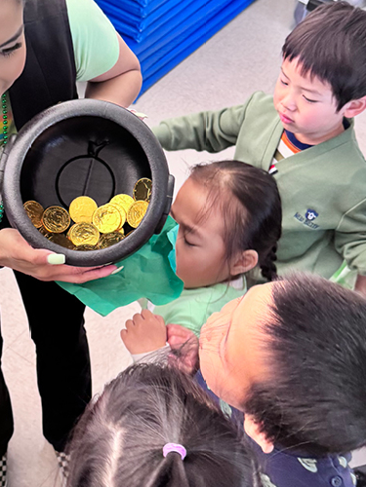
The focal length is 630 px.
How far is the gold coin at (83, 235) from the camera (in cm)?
107.1
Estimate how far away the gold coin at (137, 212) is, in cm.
104.4
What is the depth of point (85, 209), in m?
1.087
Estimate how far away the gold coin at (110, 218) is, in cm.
107.0
